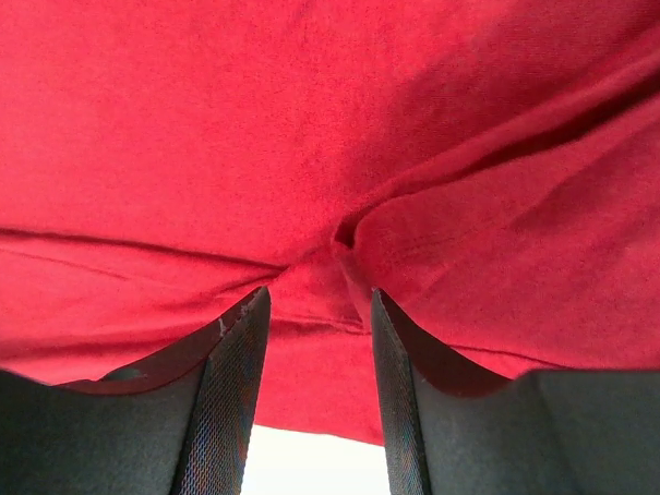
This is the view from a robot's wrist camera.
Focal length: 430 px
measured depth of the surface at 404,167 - 16.0 cm
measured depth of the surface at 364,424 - 23.1 cm
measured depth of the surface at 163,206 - 19.7 cm
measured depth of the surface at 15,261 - 23.8 cm
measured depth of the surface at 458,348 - 19.4 cm
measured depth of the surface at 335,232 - 18.1 cm
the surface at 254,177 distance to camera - 17.8 cm
